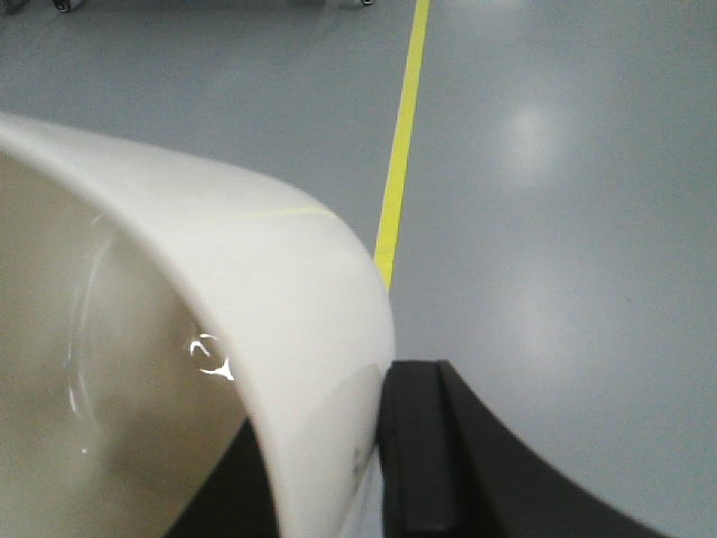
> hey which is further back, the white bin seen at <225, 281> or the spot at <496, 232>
The spot at <496, 232>
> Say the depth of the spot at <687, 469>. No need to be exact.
3 ft
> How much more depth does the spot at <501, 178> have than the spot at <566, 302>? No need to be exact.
1 ft
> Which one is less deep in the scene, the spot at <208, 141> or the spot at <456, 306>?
The spot at <456, 306>
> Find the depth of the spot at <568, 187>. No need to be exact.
5 ft
